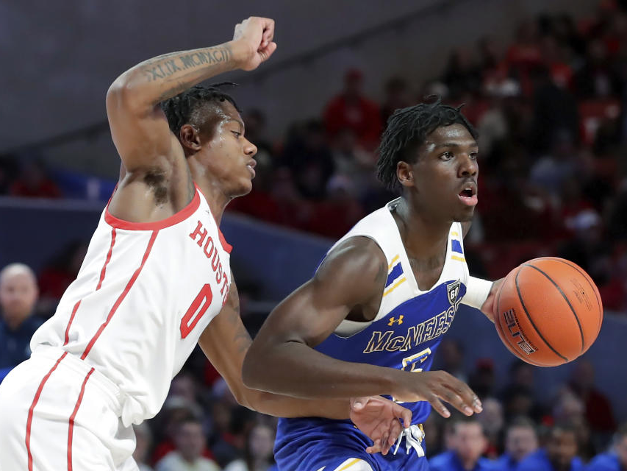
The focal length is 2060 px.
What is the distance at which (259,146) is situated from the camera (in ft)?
72.3

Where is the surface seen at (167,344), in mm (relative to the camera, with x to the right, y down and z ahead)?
(-445, 331, 6315)

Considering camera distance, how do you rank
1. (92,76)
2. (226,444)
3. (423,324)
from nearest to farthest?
(423,324)
(226,444)
(92,76)

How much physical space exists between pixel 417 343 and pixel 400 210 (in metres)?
0.50

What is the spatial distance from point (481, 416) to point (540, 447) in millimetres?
1514

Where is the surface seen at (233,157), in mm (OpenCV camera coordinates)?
(-273, -265, 7045)

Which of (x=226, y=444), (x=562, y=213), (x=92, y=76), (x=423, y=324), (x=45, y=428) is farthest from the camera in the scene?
(x=92, y=76)

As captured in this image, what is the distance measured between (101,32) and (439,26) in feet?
17.3

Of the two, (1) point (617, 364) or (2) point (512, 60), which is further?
(2) point (512, 60)

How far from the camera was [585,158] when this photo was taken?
20344 millimetres

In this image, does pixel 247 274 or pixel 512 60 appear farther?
pixel 512 60

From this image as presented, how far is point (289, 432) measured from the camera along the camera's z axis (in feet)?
24.3

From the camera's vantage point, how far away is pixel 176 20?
24.1 m

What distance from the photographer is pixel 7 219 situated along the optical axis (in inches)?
767

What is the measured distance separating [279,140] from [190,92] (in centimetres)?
1761

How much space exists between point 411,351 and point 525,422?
6.76 m

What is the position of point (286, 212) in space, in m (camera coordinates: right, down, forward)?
(-0.28, -0.24, 21.19)

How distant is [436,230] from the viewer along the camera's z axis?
23.8ft

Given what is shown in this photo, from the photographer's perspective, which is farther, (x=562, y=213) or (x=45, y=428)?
(x=562, y=213)

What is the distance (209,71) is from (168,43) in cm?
1769

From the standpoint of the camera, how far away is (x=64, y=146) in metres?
23.6

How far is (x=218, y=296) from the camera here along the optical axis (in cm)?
675

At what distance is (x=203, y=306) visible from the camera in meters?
6.59
